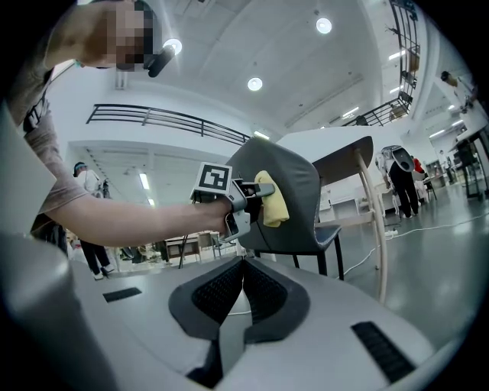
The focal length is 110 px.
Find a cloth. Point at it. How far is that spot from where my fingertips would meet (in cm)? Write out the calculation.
Where the fingertips would meet: at (236, 252), depth ≈ 10.7 cm
Cloth: at (273, 199), depth ≈ 29.5 cm
Forward = object depth − fingertip depth = 29.5 − 10.7 = 18.8 cm
Right of the fingertips ≈ 8.2 cm
Down from the fingertips ≈ -4.9 cm
Straight-line distance = √(forward² + right² + down²) = √(18.8² + 8.2² + (-4.9)²) = 21.1 cm
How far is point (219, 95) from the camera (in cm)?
365.1
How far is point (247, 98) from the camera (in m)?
4.34
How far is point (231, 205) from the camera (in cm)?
23.6
